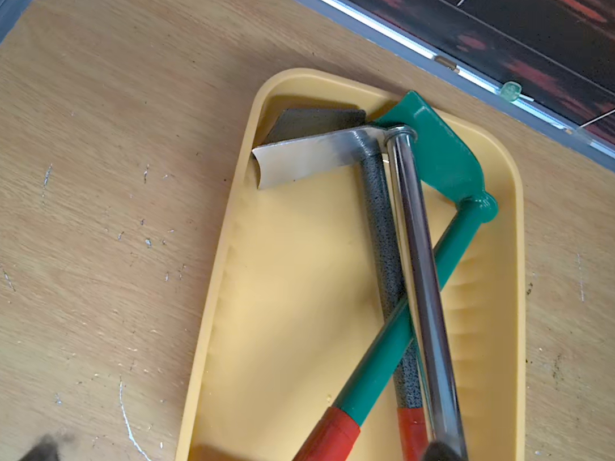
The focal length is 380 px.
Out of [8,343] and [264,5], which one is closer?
[8,343]

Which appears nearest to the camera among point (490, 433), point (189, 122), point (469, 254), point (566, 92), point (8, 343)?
point (8, 343)

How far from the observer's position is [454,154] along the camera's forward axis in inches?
14.12

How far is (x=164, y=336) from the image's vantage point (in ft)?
0.98

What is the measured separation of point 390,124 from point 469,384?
0.22 m

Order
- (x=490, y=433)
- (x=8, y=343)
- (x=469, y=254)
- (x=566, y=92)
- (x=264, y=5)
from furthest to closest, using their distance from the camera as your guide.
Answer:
1. (x=566, y=92)
2. (x=264, y=5)
3. (x=469, y=254)
4. (x=490, y=433)
5. (x=8, y=343)

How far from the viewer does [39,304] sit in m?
0.27

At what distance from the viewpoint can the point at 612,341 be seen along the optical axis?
46.9cm

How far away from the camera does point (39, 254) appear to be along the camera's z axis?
0.28 metres

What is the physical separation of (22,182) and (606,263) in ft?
2.00

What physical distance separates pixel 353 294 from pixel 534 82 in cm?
34.5

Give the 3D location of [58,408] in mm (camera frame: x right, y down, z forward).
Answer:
(-190, 128, 256)

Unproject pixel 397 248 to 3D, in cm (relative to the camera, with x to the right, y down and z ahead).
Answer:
(7.1, 1.5, 34.1)

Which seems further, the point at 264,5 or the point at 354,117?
the point at 264,5

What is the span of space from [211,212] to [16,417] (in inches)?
8.62

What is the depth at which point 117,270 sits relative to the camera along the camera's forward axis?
298 mm

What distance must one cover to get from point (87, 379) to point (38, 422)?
0.143ft

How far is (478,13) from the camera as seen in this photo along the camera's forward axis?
1.506ft

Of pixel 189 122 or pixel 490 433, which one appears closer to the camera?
pixel 490 433

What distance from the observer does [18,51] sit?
31.6 centimetres

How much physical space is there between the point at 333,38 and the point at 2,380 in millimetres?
453

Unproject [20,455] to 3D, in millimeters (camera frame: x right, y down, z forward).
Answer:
(-210, 156, 239)

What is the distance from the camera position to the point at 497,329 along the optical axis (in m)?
0.35
